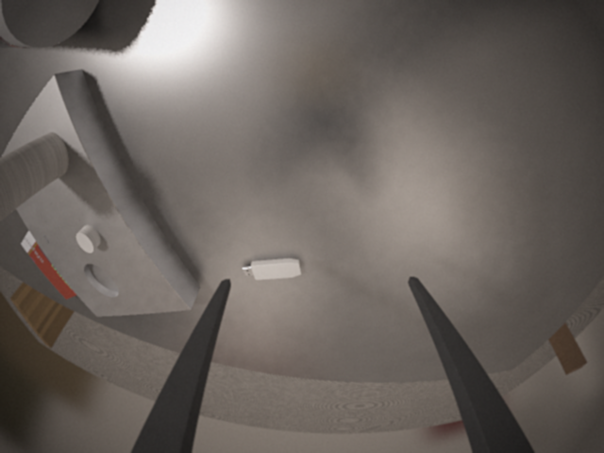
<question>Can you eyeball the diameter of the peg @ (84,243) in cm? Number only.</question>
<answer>1.6</answer>
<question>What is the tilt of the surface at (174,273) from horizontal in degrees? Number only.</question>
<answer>90</answer>
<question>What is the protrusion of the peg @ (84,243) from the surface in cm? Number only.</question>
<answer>0.9</answer>
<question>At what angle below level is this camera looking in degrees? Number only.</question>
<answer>57</answer>
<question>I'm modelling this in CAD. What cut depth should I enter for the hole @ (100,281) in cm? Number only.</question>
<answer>0.7</answer>
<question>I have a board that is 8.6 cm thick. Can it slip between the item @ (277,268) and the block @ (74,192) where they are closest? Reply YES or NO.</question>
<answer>NO</answer>
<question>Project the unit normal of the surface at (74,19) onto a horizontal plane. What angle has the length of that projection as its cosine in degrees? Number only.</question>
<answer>0</answer>
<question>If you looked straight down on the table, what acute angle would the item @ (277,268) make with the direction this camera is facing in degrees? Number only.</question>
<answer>78</answer>
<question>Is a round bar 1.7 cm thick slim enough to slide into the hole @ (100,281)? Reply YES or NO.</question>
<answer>YES</answer>
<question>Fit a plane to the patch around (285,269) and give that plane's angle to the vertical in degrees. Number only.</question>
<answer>90</answer>
